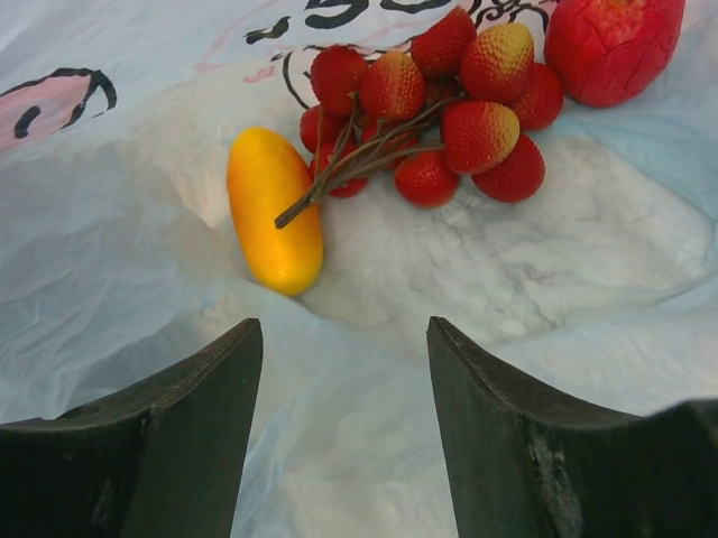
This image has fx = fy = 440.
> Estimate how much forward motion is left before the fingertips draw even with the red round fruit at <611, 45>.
About 0.141 meters
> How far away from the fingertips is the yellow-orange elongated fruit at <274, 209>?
About 0.128 meters
